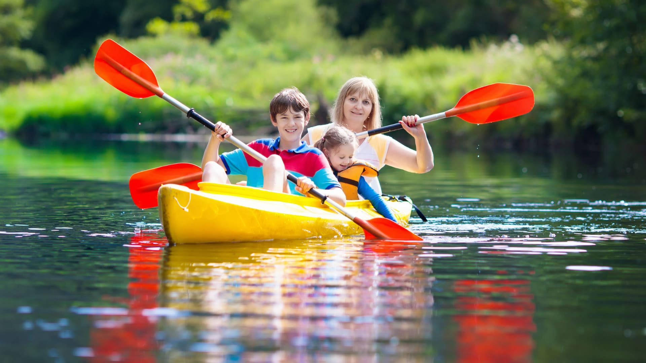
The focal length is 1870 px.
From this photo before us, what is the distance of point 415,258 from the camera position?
376 inches

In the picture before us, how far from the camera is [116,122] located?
48.2 meters

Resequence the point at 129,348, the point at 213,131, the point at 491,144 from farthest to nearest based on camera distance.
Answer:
the point at 491,144 → the point at 213,131 → the point at 129,348

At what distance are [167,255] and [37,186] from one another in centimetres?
967

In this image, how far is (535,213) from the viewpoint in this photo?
14.5 metres

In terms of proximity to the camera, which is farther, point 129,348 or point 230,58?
point 230,58

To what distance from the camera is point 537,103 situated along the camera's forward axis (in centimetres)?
3697

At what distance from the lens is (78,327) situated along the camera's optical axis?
619 centimetres

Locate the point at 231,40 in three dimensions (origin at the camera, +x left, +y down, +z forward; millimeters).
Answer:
(2938, -4540, 60187)

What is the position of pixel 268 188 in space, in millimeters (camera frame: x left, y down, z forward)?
(329, 44, 11273)

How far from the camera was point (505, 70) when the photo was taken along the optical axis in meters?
40.0

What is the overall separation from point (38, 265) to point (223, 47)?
4951cm

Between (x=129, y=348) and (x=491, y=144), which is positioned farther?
(x=491, y=144)

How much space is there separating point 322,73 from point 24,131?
972 centimetres

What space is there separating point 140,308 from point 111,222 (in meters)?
6.12

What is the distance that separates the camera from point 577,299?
7355 millimetres

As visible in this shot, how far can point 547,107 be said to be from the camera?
36781mm

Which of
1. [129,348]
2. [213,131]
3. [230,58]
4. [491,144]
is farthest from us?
[230,58]

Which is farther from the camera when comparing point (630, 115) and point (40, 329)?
point (630, 115)

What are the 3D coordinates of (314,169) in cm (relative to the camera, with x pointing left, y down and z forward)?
(5, -7, 1162)

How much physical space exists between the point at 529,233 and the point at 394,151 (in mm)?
1896

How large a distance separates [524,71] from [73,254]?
29.7 m

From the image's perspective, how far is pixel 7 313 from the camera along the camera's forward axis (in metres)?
6.69
